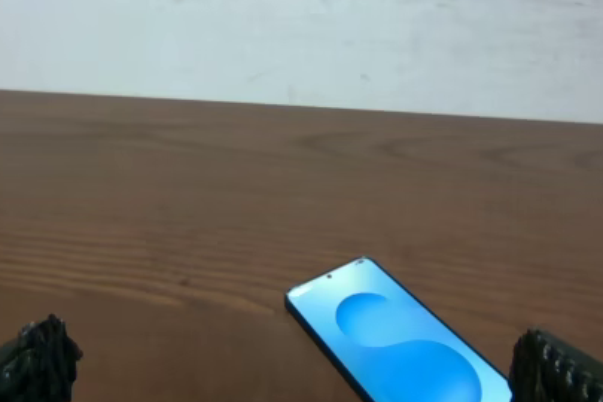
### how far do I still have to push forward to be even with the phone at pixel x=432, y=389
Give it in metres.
0.119 m.

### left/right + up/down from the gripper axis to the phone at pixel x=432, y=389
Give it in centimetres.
Right by 7.8 cm; down by 14.6 cm.

